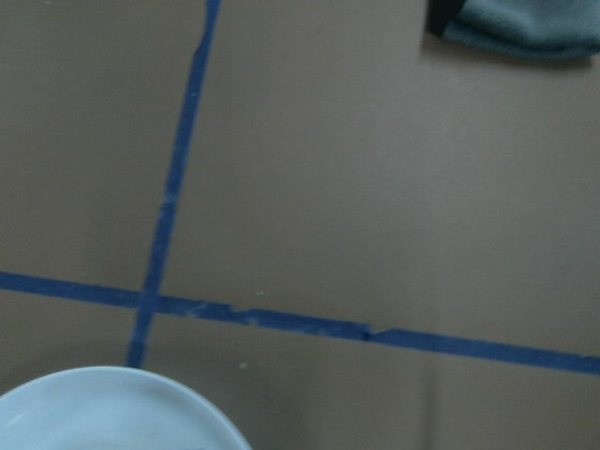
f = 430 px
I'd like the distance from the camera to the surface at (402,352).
0.243 m
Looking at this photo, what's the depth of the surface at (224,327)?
0.246 m
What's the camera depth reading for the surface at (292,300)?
0.249 m
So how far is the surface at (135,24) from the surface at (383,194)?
0.198 m
